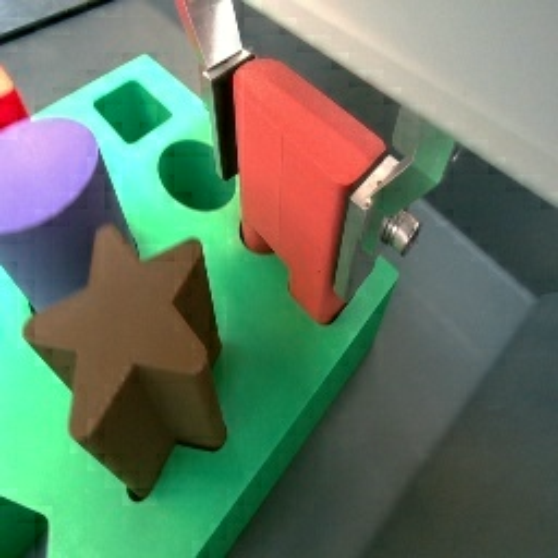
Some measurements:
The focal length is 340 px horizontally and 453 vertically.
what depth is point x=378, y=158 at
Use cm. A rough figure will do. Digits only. 11
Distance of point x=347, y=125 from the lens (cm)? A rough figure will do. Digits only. 11
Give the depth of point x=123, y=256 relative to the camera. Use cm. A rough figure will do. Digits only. 10
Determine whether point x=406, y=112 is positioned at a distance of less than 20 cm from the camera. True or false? true
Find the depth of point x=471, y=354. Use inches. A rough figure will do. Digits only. 8
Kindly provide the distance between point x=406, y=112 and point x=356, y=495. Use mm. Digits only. 135
